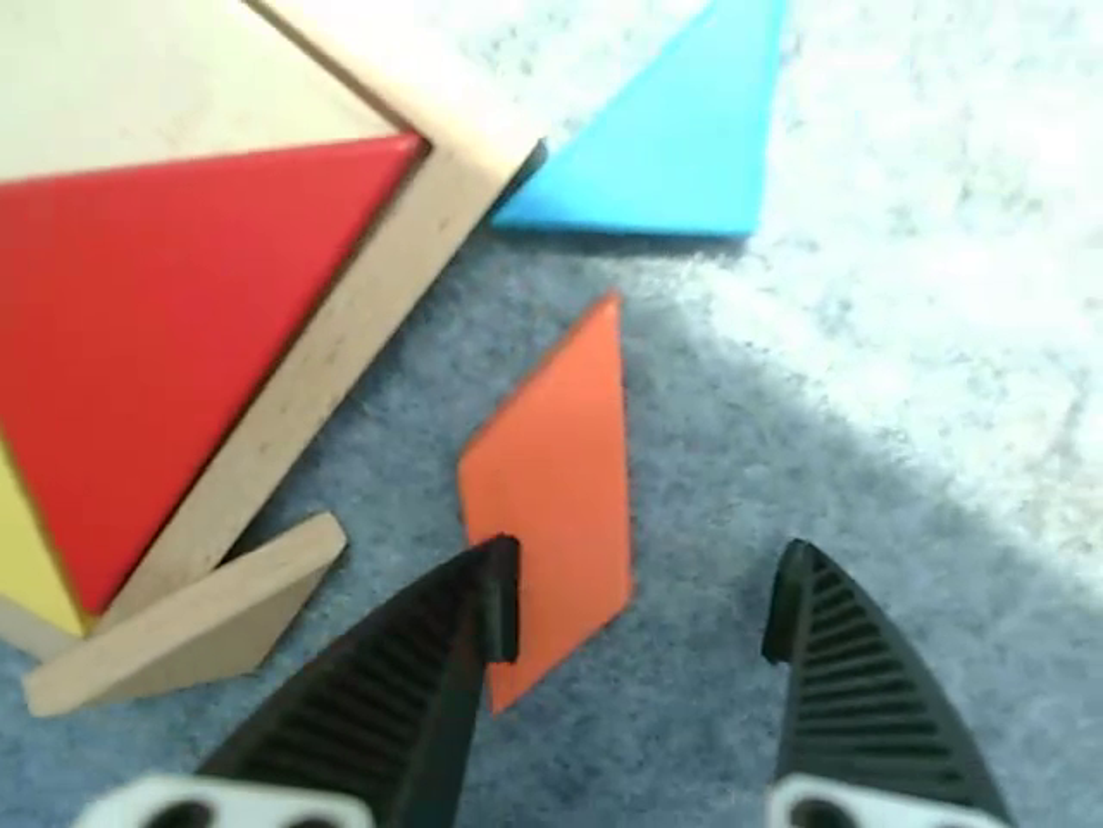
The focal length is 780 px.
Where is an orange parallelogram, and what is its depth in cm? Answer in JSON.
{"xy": [552, 492], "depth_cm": 12.0}
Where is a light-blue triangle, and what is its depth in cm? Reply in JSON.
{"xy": [674, 138], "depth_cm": 9.7}
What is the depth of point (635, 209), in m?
0.100
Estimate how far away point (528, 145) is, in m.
0.098
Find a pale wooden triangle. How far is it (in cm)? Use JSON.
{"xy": [190, 623], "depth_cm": 12.0}
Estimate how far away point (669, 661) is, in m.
0.140
